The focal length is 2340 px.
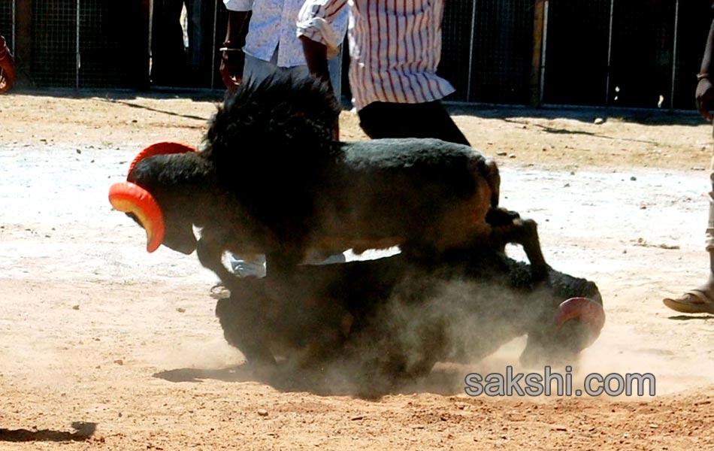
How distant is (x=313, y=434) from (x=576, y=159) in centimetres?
1862

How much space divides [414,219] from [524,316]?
0.71m

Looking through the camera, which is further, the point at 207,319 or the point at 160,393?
the point at 207,319

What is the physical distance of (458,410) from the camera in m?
9.77

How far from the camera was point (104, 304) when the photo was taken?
1398cm

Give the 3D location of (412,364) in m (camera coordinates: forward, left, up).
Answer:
(11.20, -0.27, -0.66)

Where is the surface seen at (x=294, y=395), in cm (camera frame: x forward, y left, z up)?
(1045, 28, -76)

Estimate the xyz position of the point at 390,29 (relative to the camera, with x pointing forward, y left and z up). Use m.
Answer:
(12.44, -0.18, 1.04)

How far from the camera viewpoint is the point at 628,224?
1956 cm

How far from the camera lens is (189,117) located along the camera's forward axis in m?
33.4

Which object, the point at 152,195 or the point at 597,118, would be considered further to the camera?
the point at 597,118

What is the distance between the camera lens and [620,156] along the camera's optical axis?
28.1m

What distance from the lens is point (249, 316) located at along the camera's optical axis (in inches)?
454

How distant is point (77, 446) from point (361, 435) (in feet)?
3.77

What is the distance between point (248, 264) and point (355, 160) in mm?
2786

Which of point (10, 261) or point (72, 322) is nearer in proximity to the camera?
point (72, 322)

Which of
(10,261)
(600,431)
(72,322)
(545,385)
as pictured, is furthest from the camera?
(10,261)

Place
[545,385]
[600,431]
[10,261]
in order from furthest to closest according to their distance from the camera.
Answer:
[10,261] > [545,385] > [600,431]

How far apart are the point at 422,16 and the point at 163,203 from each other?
189 centimetres

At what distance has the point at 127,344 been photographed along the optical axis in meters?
12.2

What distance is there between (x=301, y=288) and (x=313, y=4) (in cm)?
179

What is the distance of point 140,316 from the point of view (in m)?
13.5

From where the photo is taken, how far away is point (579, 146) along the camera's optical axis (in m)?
29.8
